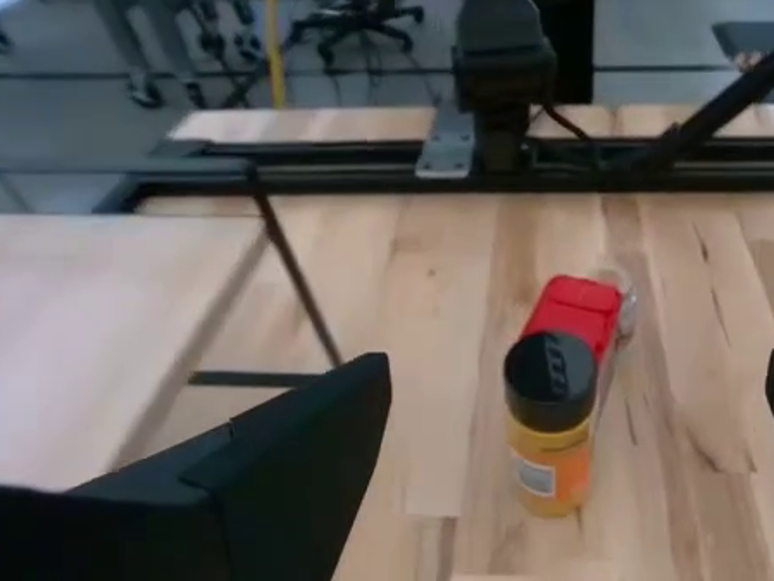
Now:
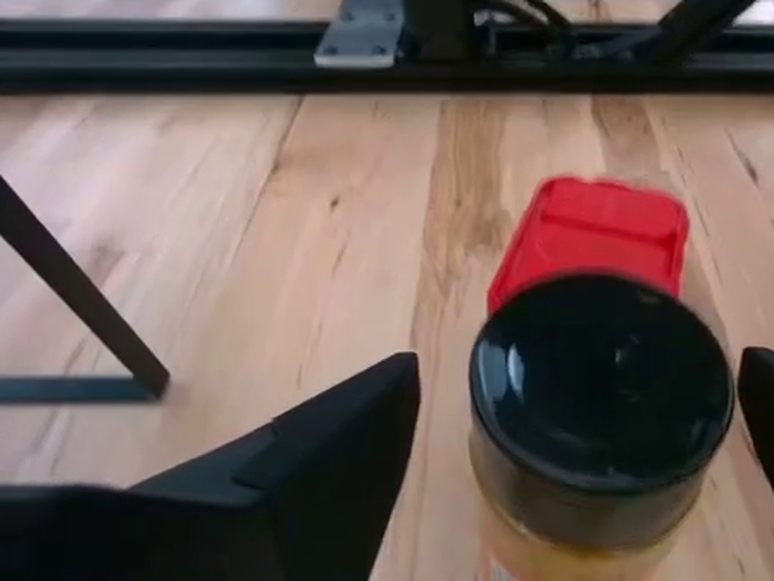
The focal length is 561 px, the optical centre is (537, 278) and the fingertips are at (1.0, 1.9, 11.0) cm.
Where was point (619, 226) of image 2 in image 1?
[585, 305]
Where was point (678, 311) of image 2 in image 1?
[589, 350]
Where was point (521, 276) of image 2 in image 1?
[534, 330]
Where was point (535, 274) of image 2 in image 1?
[540, 329]
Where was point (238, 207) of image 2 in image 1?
[373, 276]
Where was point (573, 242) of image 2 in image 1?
[560, 312]
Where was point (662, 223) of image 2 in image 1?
[607, 303]
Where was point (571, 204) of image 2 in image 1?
[563, 291]
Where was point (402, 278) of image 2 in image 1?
[473, 322]
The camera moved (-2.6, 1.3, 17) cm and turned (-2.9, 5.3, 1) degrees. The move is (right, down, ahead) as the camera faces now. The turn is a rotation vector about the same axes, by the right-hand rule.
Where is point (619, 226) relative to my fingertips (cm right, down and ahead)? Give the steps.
Match in image 1: (585, 305)
Lens distortion: small
Without the rotation = (585, 305) rotated by (2.9, -5.3, -1) degrees = (533, 276)
Disparity in x = 533 - 619 = -86 px
Pixels from centre = 533 - 537 = -4 px
Depth = (focal length × move right - pixels from centre × move ahead) / disparity = (561 × (-2.6) - (-4) × 17) / (-86) = (-1458.6 - (-68)) / (-86) = -1390.6 / (-86) = 16.2 cm
Right of the camera = (x - centre x) × depth / focal length = (619 - 537) × 16.2 / 561 = 2.4 cm
Down from the camera = (y - centre y) × depth / focal length = (226 - 278) × 16.2 / 561 = -1.5 cm
Offset = (right, down, depth) - fingertips = (2.4, -1.5, 16.2) - (1.0, 1.9, 11.0) = (1.4, -3.4, 5.2) cm
Between the fingers? no
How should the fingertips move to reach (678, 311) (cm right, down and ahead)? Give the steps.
Match in image 1: (589, 350)
Lens distortion: small
Without the rotation = (589, 350) rotated by (2.9, -5.3, -1) degrees = (538, 321)
Disparity in x = 538 - 678 = -140 px
Pixels from centre = 538 - 537 = 1 px
Depth = (focal length × move right - pixels from centre × move ahead) / disparity = (561 × (-2.6) - 1 × 17) / (-140) = (-1458.6 - 17) / (-140) = -1475.6 / (-140) = 10.5 cm
Right of the camera = (x - centre x) × depth / focal length = (678 - 537) × 10.5 / 561 = 2.6 cm
Down from the camera = (y - centre y) × depth / focal length = (311 - 278) × 10.5 / 561 = 0.6 cm
Offset = (right, down, depth) - fingertips = (2.6, 0.6, 10.5) - (1.0, 1.9, 11.0) = (1.6, -1.3, -0.5) cm
Between the fingers? maybe
